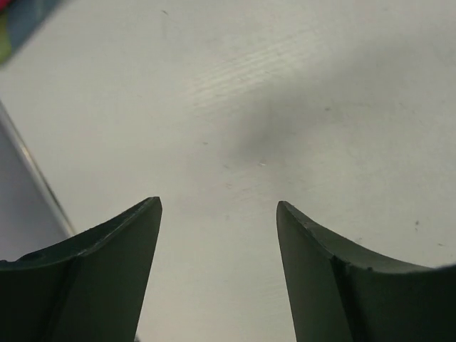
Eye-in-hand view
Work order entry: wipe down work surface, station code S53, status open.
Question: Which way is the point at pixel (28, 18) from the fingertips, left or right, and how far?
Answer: 17.2 cm to the left.

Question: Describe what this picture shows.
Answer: Two black gripper fingers point over a mostly bare, pale grey surface with a few small specks, and parts of other blurry things show at the left edge and in the top left corner.

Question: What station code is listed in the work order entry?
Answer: The station code is S53.

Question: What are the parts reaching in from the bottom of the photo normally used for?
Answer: They are used for grasping and holding objects.

